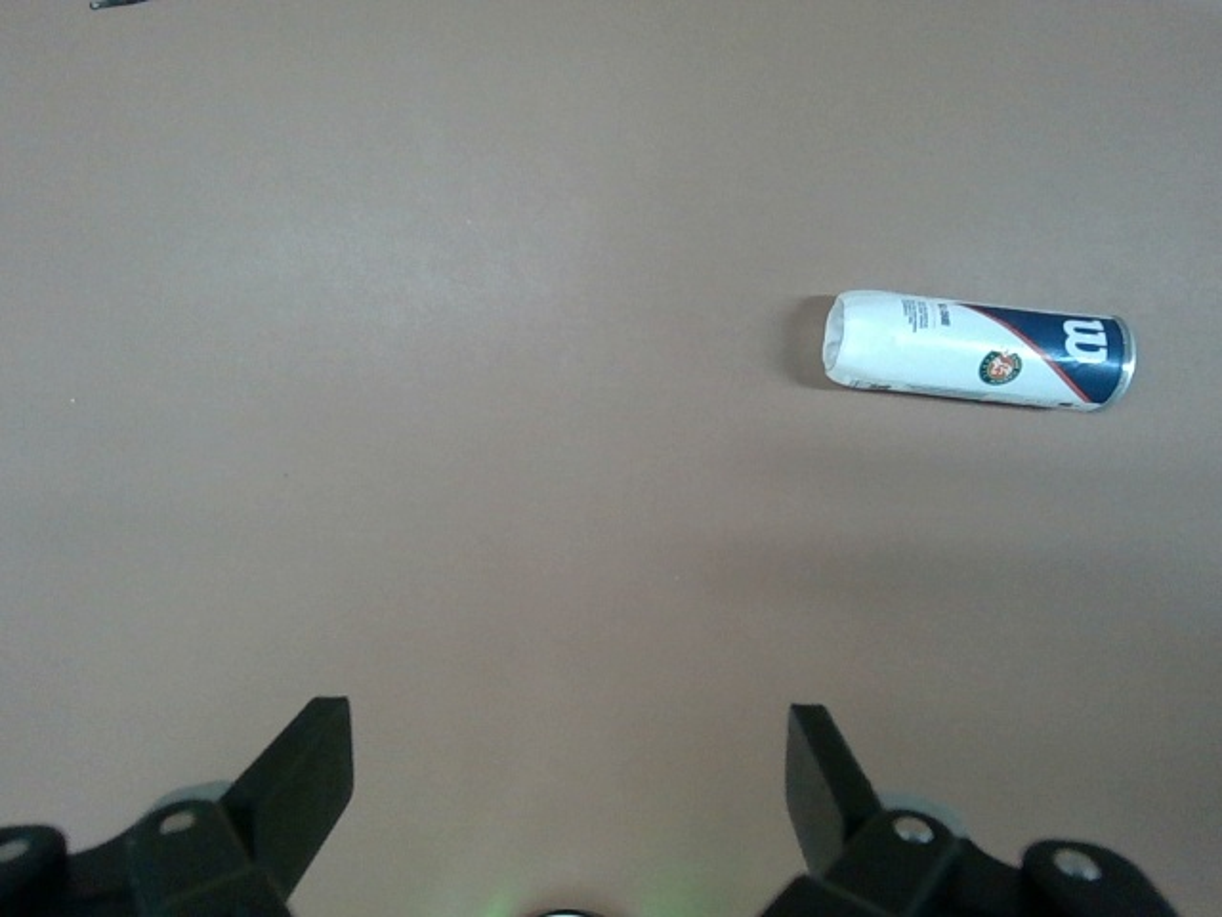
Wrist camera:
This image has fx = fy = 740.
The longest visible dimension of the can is 8.8 inches.
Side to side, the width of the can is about 2.9 inches.
